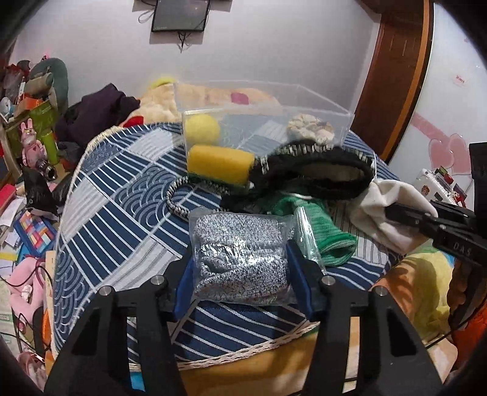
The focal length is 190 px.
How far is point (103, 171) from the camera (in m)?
0.20
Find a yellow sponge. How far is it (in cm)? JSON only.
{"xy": [219, 162], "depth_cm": 17.7}
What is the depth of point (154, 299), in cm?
6.2
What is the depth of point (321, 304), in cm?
6.4
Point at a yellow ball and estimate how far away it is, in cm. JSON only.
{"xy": [202, 129], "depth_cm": 18.5}
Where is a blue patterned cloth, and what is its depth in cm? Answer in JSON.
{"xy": [121, 195], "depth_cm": 17.7}
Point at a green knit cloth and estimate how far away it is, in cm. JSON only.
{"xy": [316, 225], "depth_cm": 13.4}
